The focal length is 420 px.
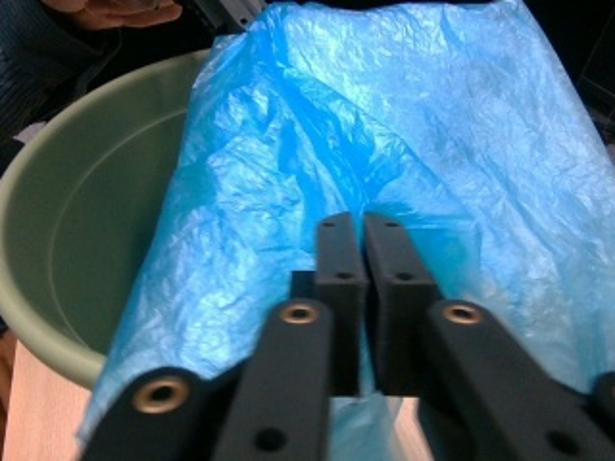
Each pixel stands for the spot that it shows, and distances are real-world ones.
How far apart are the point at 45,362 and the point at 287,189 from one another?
9.3 centimetres

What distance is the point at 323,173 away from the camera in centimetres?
13.5

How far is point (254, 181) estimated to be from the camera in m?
0.133

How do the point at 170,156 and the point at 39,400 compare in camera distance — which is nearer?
the point at 170,156

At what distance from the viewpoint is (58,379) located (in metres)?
0.330

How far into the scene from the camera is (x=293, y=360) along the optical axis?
61mm

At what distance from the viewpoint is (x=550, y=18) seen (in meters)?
1.429

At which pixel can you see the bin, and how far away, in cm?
(72, 219), 21.5 cm

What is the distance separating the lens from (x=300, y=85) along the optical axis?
160mm

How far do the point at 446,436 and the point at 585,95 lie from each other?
1.763 metres

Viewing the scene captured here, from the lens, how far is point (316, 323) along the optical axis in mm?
70

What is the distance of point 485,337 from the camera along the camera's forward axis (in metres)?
0.063

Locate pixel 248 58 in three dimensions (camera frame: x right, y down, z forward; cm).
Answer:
(-2.4, -7.1, 17.2)

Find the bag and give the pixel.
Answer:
[408,162]

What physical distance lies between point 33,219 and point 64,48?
13.9 cm

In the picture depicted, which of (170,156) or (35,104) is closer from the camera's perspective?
(170,156)

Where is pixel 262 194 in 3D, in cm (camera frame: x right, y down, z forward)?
(-1.4, -1.1, 12.8)

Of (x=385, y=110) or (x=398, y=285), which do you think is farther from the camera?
(x=385, y=110)
